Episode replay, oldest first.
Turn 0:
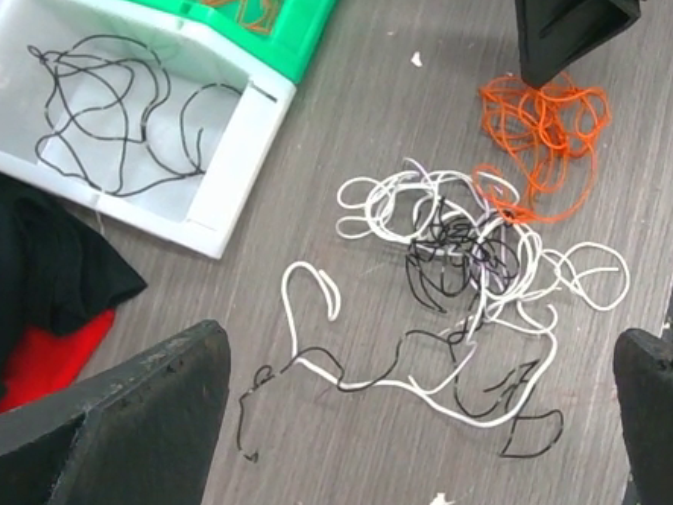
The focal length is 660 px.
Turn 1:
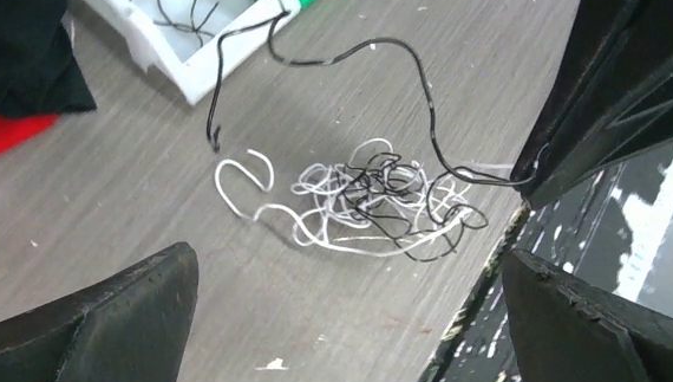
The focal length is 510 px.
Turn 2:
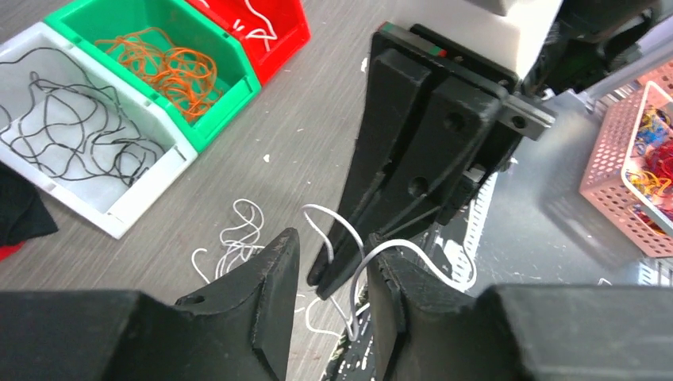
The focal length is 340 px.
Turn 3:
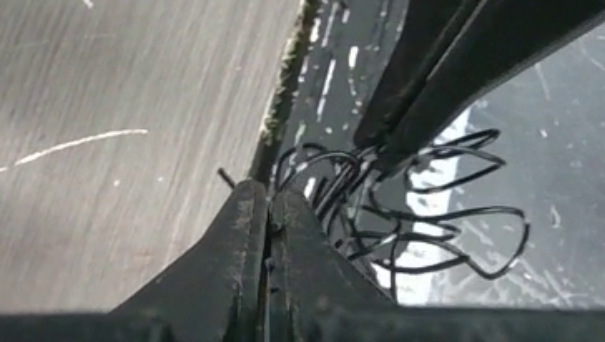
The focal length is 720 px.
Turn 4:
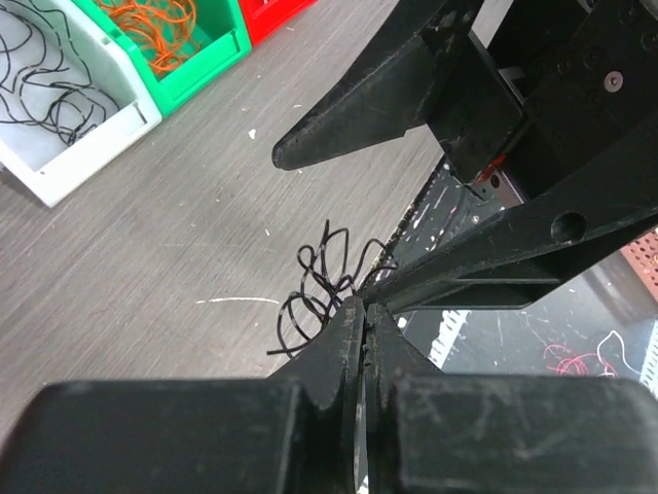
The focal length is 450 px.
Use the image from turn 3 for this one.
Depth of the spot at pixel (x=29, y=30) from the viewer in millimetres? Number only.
343
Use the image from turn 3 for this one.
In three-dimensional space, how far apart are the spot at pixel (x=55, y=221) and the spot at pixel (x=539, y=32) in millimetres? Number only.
277
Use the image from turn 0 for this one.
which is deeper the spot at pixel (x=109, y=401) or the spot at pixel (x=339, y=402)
spot at pixel (x=339, y=402)
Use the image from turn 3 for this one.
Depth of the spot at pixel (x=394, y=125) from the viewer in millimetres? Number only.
163
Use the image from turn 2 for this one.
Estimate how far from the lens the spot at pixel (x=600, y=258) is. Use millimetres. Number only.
599
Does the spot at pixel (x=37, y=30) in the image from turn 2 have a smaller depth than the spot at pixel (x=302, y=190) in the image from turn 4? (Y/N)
Y.
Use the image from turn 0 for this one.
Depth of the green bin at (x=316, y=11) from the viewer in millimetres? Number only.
426
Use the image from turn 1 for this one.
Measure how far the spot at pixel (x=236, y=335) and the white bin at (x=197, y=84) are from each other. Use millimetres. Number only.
184
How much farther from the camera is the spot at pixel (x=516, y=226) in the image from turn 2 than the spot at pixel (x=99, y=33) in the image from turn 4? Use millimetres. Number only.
195
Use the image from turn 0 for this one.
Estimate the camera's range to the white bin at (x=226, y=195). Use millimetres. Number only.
412
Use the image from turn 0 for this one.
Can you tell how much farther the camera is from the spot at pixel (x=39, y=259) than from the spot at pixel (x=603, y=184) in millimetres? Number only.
62
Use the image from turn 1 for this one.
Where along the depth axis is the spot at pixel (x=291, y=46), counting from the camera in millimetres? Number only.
437
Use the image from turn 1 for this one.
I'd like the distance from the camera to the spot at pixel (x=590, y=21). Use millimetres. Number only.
147
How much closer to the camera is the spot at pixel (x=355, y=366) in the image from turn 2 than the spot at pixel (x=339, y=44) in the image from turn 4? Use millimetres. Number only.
138
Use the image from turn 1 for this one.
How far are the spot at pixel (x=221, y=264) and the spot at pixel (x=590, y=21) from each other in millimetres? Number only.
305
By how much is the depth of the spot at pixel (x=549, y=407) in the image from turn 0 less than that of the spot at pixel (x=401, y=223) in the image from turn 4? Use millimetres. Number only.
165
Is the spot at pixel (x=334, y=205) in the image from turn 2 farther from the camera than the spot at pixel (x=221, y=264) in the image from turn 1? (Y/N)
Y.
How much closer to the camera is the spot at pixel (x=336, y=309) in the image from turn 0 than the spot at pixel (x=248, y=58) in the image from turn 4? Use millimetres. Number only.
83
